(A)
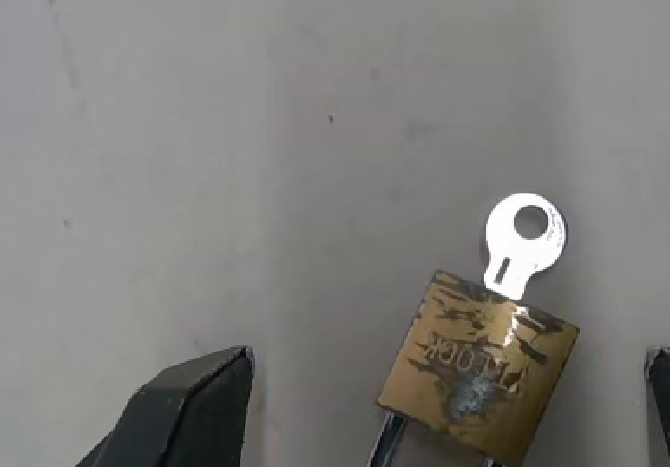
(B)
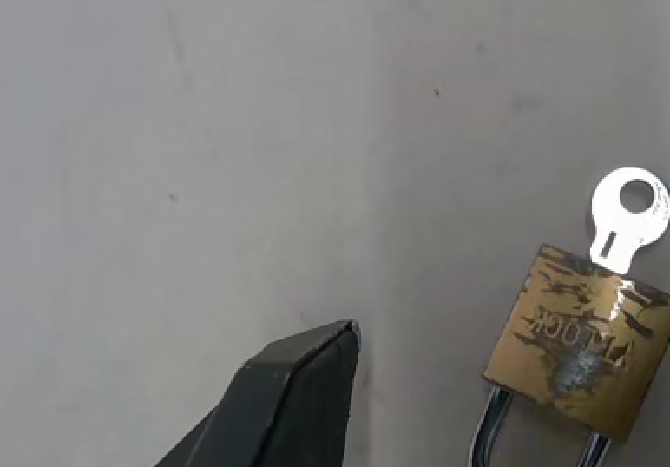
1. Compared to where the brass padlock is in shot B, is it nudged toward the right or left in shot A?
left
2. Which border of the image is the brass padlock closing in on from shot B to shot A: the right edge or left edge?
left edge
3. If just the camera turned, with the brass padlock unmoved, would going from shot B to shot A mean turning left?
no
